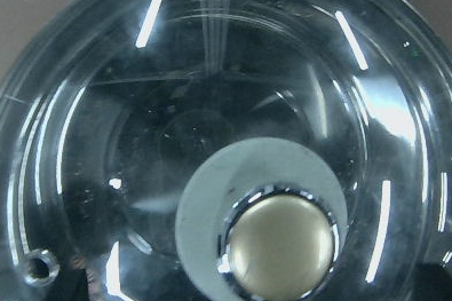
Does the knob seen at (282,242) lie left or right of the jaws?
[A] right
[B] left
[A]
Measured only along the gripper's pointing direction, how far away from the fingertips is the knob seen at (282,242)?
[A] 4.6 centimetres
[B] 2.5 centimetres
[B]
